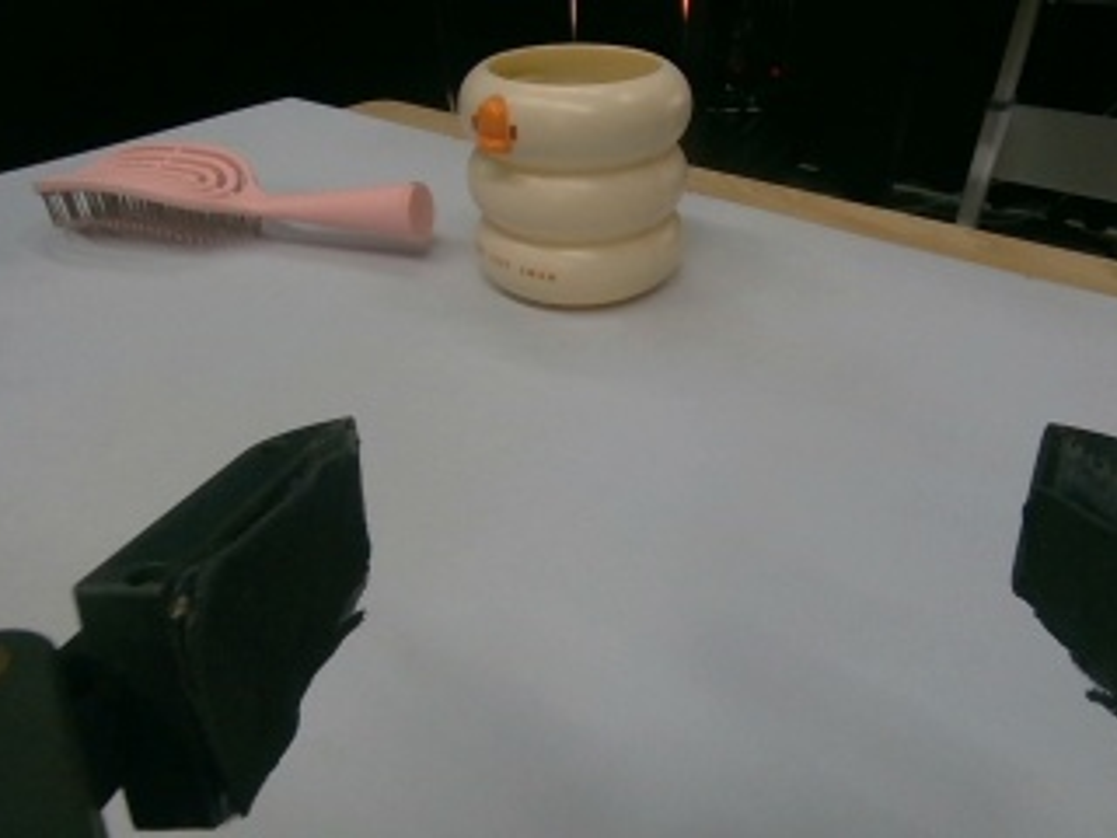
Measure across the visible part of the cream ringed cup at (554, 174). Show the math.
Actual size ≈ 9.6 cm
Opposite edges: (469, 174), (685, 174)
Apparent size = 685 − 469 = 216 px
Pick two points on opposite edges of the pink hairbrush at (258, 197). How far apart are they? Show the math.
Actual size ≈ 20.9 cm
Opposite edges: (39, 187), (430, 205)
Apparent size = √((430 − 39)² + (205 − 187)²) = 391 px
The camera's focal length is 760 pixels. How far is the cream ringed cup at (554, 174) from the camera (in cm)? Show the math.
Depth = focal length × actual size ÷ apparent size = 760 × 9.6 ÷ 216 = 33.8 cm
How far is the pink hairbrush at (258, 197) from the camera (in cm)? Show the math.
Depth = focal length × actual size ÷ apparent size = 760 × 20.9 ÷ 391 = 40.6 cm
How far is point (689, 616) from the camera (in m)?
0.216
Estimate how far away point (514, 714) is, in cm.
19.2
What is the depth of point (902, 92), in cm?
156.0
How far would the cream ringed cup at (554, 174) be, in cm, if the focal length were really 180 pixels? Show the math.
Depth = focal length × actual size ÷ apparent size = 180 × 9.6 ÷ 216 = 8.0 cm
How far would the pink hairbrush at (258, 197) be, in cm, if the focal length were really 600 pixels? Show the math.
Depth = focal length × actual size ÷ apparent size = 600 × 20.9 ÷ 391 = 32.1 cm
